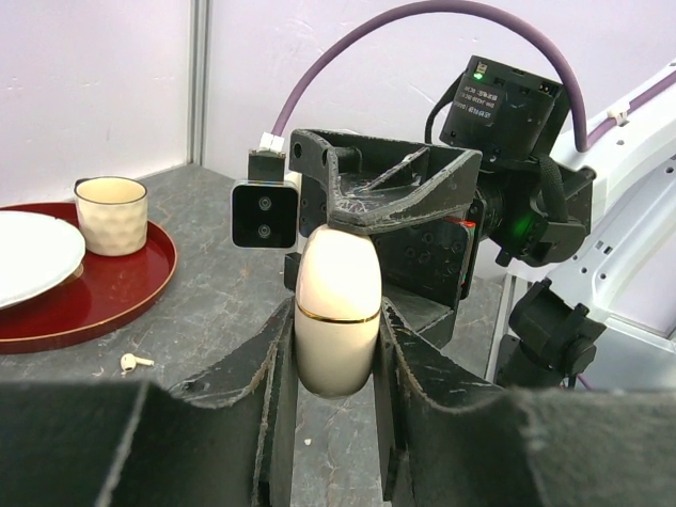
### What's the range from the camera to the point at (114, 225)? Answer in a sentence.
In camera coordinates, the point at (114, 225) has a depth of 55.8 centimeters.

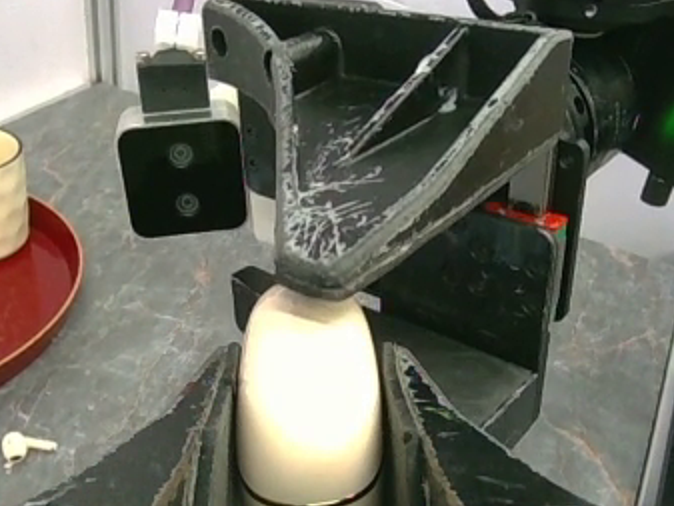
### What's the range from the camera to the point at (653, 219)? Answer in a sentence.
In camera coordinates, the point at (653, 219) has a depth of 79.2 centimeters.

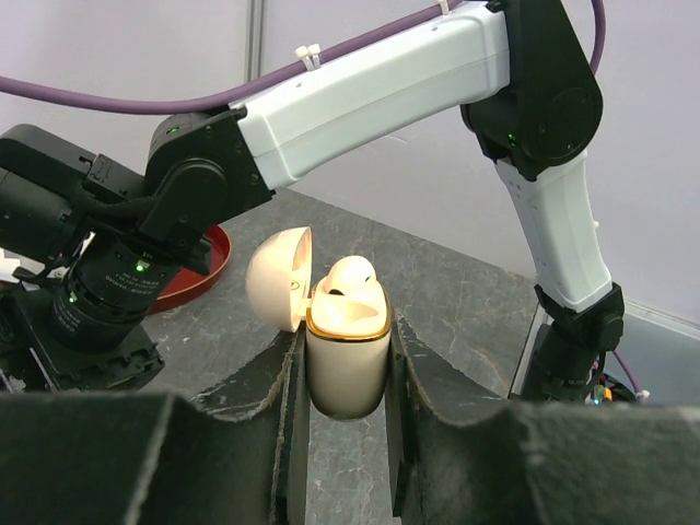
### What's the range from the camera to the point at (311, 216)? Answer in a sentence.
In camera coordinates, the point at (311, 216) has a depth of 86.3 centimeters.

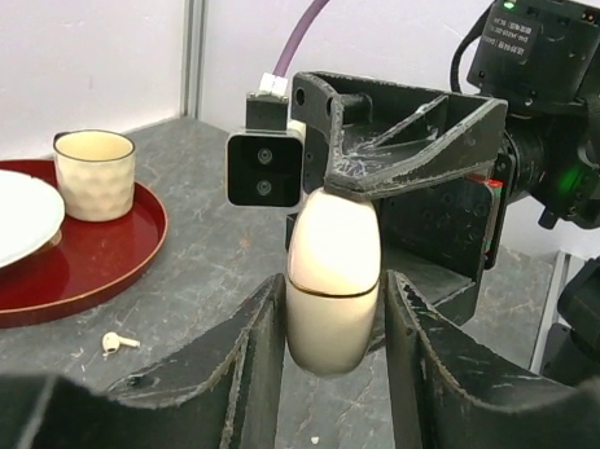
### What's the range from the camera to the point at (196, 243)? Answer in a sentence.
In camera coordinates, the point at (196, 243) has a depth of 63.7 centimeters.

